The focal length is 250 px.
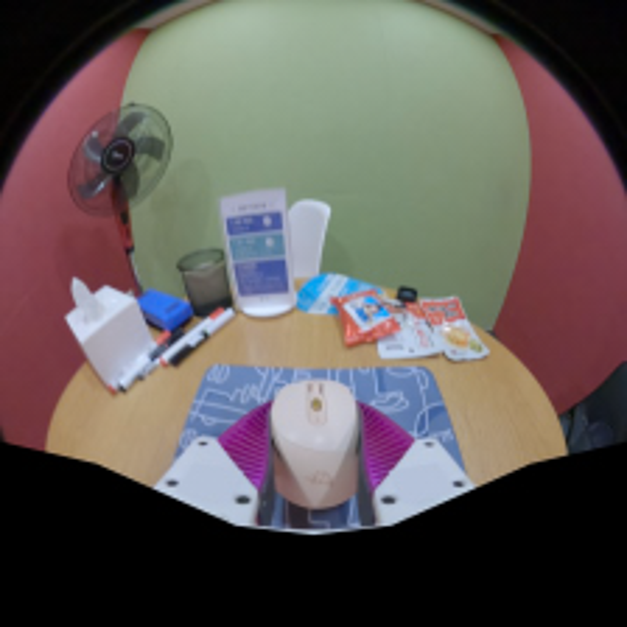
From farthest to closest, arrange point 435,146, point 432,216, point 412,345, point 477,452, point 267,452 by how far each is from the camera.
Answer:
point 432,216, point 435,146, point 412,345, point 477,452, point 267,452

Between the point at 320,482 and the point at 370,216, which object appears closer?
the point at 320,482

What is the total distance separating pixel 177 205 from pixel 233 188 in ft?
1.07

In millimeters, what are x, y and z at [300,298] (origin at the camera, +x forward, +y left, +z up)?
(454, 24, 27)

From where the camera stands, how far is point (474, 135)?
0.75m

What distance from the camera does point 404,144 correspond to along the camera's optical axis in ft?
2.79

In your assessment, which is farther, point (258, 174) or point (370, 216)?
point (370, 216)

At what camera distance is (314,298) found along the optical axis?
454 millimetres

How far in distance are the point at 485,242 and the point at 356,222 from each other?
759 millimetres

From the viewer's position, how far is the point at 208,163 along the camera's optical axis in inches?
36.14

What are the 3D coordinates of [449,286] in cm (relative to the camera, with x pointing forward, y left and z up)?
(125.7, -78.0, 14.9)

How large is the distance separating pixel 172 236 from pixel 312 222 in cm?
84.6

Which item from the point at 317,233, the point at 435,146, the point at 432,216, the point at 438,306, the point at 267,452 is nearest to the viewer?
the point at 267,452

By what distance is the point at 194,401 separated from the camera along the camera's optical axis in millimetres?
256

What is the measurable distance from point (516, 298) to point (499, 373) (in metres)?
1.35

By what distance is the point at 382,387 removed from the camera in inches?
11.03

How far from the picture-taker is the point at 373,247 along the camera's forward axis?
1154mm

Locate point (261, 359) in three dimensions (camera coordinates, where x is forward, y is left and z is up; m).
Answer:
(0.326, 0.071, -0.064)

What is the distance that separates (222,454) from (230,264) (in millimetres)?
329

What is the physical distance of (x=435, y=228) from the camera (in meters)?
1.07

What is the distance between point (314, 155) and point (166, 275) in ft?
3.45

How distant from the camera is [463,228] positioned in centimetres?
105.3

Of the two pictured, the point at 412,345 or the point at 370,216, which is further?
the point at 370,216
